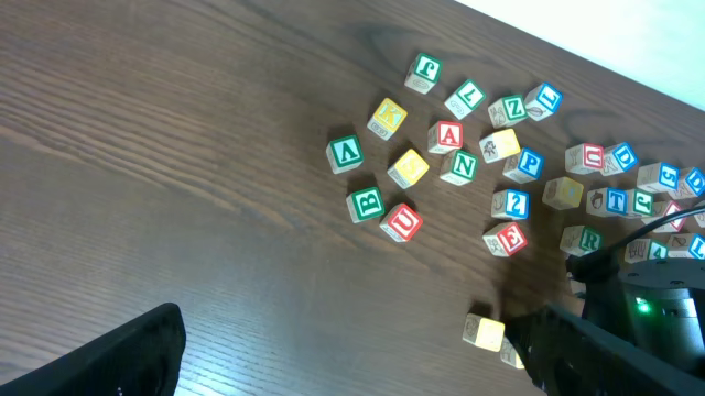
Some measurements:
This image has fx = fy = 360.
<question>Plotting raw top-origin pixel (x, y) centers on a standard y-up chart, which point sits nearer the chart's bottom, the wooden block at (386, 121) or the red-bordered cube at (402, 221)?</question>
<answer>The wooden block</answer>
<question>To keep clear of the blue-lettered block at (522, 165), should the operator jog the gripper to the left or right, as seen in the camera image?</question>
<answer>Left</answer>
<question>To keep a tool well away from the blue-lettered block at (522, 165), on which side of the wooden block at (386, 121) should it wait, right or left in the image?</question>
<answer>Left</answer>
